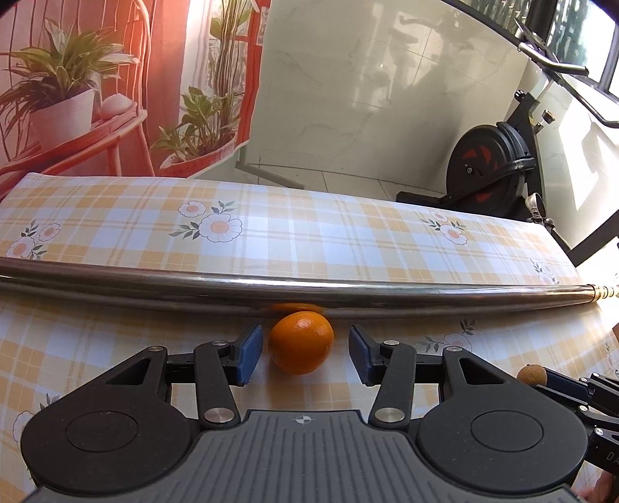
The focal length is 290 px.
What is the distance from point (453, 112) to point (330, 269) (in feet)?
4.392

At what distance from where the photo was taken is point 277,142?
115.6cm

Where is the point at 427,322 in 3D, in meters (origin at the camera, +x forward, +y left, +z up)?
(0.215, -0.099, -0.048)

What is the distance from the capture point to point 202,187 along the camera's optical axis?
0.945 ft

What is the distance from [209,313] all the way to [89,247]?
0.133 meters

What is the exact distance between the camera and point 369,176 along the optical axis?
4.443 ft

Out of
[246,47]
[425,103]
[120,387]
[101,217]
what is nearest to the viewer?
[120,387]

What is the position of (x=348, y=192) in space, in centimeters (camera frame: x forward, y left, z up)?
(125.6, -19.8, 31.1)

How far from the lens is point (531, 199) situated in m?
0.607

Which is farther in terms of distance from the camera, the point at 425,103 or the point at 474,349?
the point at 425,103

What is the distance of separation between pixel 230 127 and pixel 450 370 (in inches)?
36.68

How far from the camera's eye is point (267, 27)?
801 mm

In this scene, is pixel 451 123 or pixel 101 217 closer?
pixel 101 217

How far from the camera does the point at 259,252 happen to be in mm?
234

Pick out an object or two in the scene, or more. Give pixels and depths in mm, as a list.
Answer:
- long steel rail (347,292): 187 mm

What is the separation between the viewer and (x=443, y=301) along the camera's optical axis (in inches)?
8.00

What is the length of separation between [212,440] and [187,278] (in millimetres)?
133

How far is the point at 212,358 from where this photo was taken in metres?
0.091
